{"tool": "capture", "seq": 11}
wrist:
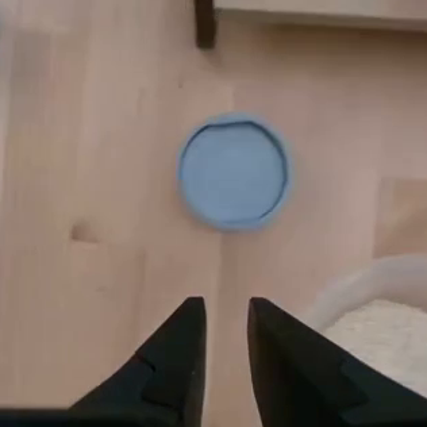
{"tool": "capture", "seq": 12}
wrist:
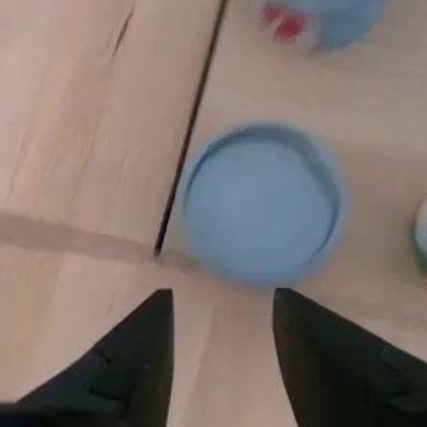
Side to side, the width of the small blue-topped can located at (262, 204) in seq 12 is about 5.7 cm.
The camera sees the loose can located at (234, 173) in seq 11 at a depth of 24.4 cm.
